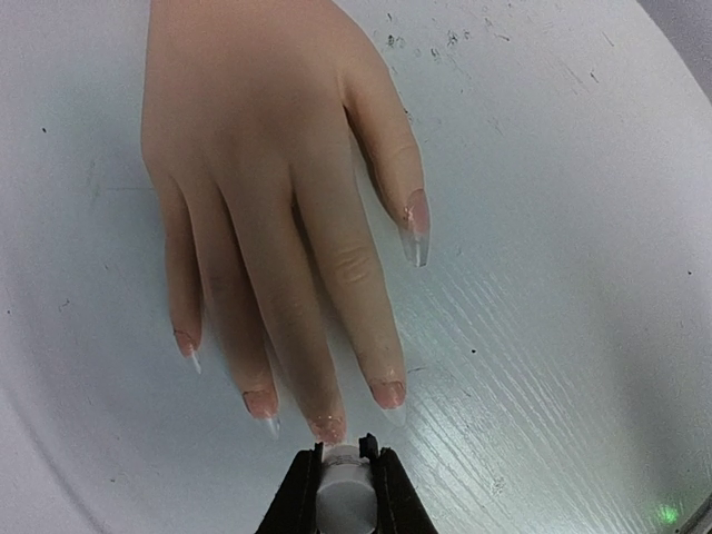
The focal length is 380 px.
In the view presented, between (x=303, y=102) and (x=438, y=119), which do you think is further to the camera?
(x=438, y=119)

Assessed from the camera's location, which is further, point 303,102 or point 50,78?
point 50,78

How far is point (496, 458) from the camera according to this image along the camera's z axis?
0.127 meters

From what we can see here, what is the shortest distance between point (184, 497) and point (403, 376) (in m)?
0.103

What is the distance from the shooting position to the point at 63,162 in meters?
0.132

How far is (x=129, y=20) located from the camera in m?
0.135

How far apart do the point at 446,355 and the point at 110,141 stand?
156 mm

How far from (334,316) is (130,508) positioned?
127 millimetres

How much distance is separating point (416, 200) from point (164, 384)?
0.112m

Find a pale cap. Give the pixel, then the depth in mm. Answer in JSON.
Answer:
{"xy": [343, 492], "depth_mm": 74}

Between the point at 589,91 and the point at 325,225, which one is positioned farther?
the point at 589,91

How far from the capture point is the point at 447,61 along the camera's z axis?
13.4 cm

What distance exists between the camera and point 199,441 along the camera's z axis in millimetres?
127

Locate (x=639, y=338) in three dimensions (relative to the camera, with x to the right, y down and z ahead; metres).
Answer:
(0.124, 0.030, 0.129)

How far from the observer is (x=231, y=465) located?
0.127 metres

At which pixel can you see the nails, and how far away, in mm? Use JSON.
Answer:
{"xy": [388, 393], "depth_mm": 111}

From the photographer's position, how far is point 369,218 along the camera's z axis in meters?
0.129

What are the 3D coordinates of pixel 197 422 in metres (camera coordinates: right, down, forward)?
(-0.056, 0.057, 0.127)

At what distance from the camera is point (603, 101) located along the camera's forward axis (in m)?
0.133
